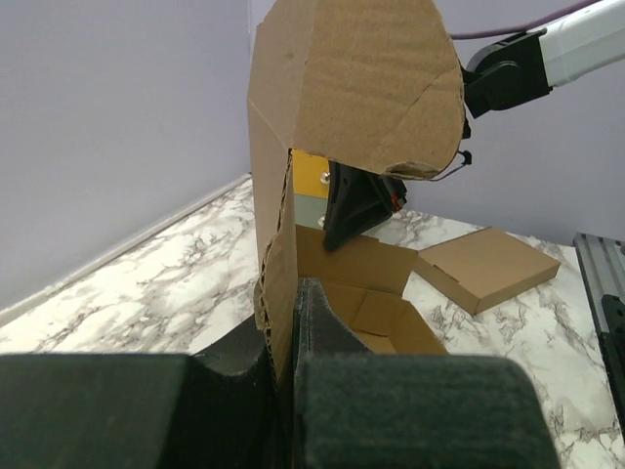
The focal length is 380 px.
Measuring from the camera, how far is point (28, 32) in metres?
0.465

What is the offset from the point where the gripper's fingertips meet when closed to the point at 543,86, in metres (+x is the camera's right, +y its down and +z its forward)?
(0.217, -0.160, 0.201)

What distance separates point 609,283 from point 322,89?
0.718 metres

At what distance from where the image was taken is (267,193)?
114mm

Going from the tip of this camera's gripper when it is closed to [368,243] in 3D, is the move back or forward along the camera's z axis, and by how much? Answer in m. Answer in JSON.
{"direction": "forward", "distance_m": 0.288}

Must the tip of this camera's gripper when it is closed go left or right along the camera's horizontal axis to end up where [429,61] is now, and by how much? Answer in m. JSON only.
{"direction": "right", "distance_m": 0.032}

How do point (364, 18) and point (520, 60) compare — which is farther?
point (520, 60)

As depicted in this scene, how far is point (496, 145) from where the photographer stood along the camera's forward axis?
74.4cm

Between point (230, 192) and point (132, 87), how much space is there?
0.992ft

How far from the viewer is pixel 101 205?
24.24 inches

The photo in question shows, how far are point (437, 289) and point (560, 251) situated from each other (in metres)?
0.294

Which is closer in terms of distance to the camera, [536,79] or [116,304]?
[536,79]

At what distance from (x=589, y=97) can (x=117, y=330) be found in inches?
32.36

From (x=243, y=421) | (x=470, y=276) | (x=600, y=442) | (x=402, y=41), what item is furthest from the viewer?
(x=470, y=276)

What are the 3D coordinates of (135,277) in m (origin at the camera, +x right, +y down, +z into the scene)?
(-0.275, 0.058, 0.580)

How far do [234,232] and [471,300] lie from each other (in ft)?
1.378

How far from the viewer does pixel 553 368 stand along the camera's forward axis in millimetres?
464

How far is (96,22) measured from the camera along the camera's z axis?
0.534 metres

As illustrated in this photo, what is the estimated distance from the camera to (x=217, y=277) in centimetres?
59.2

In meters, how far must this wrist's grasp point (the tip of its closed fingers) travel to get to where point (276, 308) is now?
0.051

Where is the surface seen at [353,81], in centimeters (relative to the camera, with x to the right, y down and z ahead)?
(0.9, -3.9, 9.4)

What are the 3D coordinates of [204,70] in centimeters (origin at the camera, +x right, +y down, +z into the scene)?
(-22.0, -33.3, 75.0)

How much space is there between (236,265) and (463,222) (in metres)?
0.509

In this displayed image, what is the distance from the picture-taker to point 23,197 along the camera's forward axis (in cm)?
50.5

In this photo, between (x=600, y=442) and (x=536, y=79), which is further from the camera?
(x=600, y=442)

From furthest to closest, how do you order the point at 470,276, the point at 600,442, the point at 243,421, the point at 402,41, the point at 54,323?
the point at 470,276
the point at 54,323
the point at 600,442
the point at 402,41
the point at 243,421

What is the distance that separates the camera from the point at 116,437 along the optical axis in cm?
2.9
